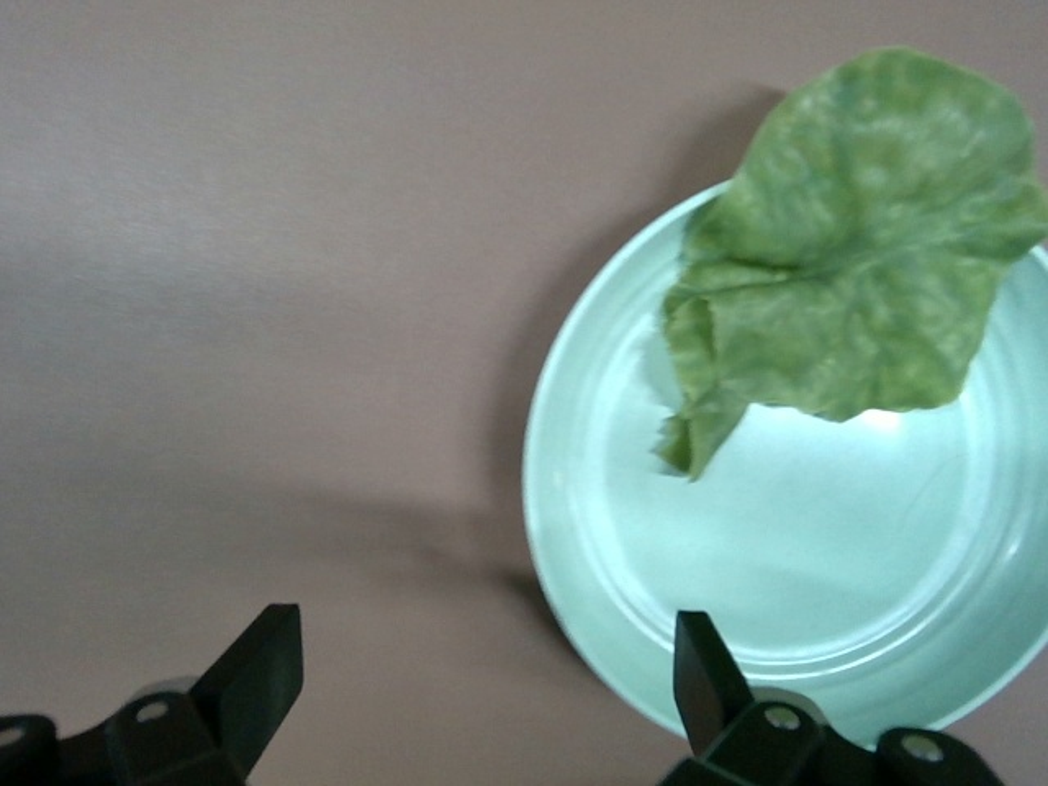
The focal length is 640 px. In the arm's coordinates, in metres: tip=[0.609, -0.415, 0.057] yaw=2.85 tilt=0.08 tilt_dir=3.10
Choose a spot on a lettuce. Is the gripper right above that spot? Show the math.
Lettuce: pixel (852, 246)
Going straight down, the gripper lands at: (487, 563)
Gap right in the image ≈ 0.117 m
Gap up in the image ≈ 0.105 m
Image right, in the arm's axes = (cos(yaw), sin(yaw)) = (cos(2.85), sin(2.85)) = (-0.958, 0.287)
Image up, in the arm's axes = (-sin(yaw), cos(yaw)) = (-0.287, -0.958)
Move = gap right × image right + gap up × image up = 0.117 × (-0.958, 0.287) + 0.105 × (-0.287, -0.958) = (-0.142, -0.067) m
Goal = tip + move = (0.609, -0.415) + (-0.142, -0.067) = (0.467, -0.482) m
Distance to move = √((-0.142)² + (-0.067)²) = 0.157 m
Lined up (within 0.02 m)? 0.157 ≥ 0.02, so no
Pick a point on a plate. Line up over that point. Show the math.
Plate: pixel (819, 542)
Going straight down, the gripper lands at: (487, 563)
Gap right in the image ≈ 0.120 m
Gap up in the image ≈ 0.004 m
Image right, in the arm's axes = (cos(yaw), sin(yaw)) = (cos(2.85), sin(2.85)) = (-0.958, 0.287)
Image up, in the arm's axes = (-sin(yaw), cos(yaw)) = (-0.287, -0.958)
Move = gap right × image right + gap up × image up = 0.120 × (-0.958, 0.287) + 0.004 × (-0.287, -0.958) = (-0.116, 0.031) m
Goal = tip + move = (0.609, -0.415) + (-0.116, 0.031) = (0.493, -0.384) m
Distance to move = √((-0.116)² + 0.031²) = 0.120 m
Lined up before the move (within 0.02 m)? 0.120 ≥ 0.02, so no
